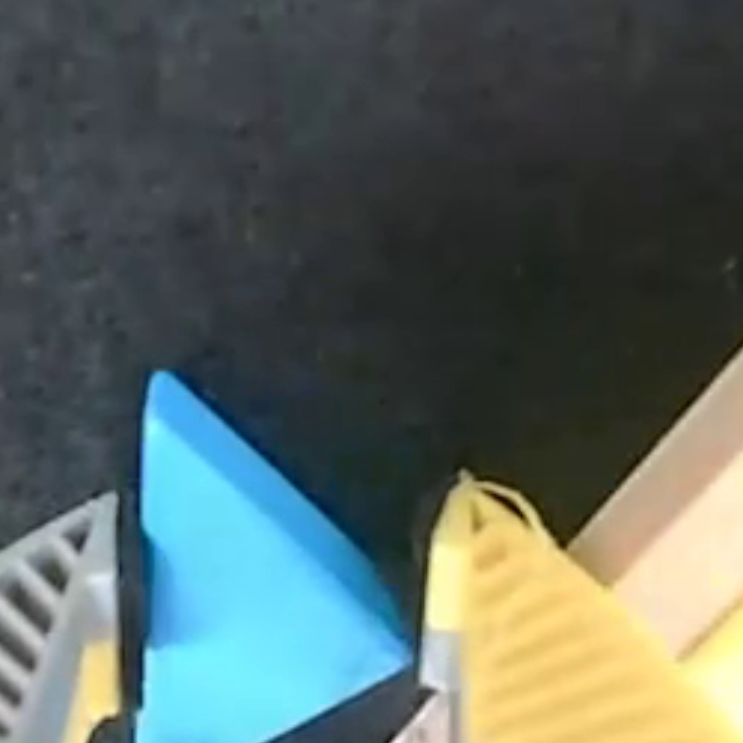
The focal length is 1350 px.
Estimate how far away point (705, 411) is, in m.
0.100
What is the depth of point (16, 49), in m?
0.092
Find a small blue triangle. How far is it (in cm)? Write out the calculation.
Position in the image: (230, 539)
Edge pixels: (150, 588), (388, 594)
Size in the image = √((388 − 150)² + (594 − 588)²) = 238 px
Actual size ≈ 1.9 cm
Distance from the camera = focal length × actual size ÷ size in the image = 1350 × 1.9 ÷ 238 = 10.8 cm
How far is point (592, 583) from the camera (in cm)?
10.3
